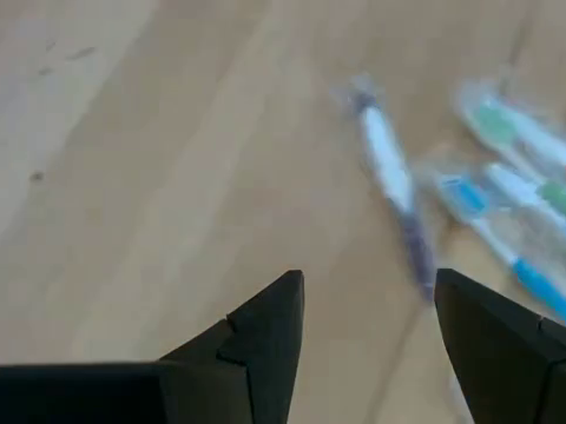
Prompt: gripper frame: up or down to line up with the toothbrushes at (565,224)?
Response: down

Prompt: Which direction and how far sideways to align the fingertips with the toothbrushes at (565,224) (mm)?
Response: 123 mm right

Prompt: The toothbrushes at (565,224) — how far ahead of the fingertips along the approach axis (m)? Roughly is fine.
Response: 0.11 m

